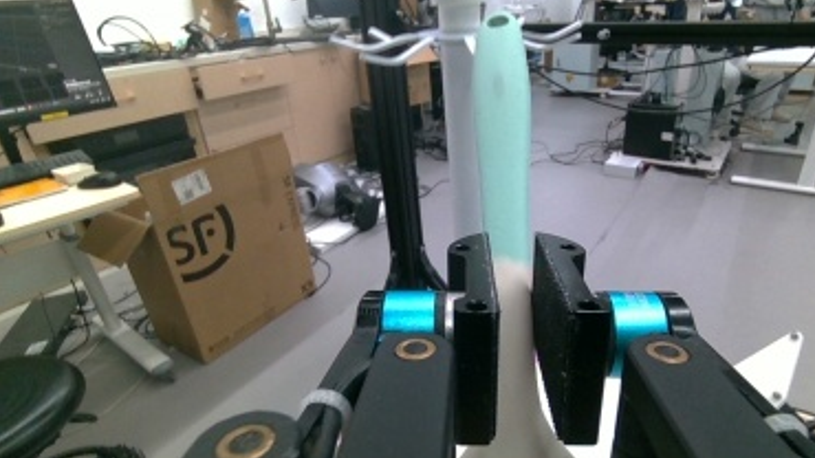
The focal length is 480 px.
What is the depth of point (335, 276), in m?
2.069
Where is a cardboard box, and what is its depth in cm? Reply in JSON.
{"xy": [212, 247], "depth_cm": 152.2}
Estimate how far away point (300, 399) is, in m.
1.429
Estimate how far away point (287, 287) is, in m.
1.830
